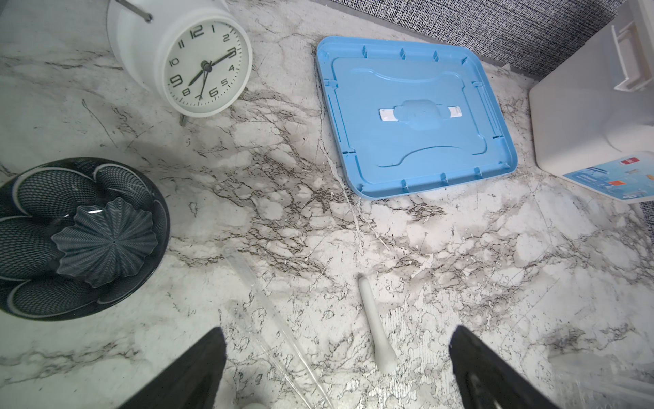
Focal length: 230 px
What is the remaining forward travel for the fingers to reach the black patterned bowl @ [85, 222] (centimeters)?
11.9
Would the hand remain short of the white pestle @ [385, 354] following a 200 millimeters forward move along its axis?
nope
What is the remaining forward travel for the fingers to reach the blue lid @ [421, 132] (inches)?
12.5
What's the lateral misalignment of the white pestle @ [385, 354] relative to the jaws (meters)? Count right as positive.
+0.056
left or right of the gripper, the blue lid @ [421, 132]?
right
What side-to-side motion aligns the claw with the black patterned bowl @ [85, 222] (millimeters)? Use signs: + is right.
-222
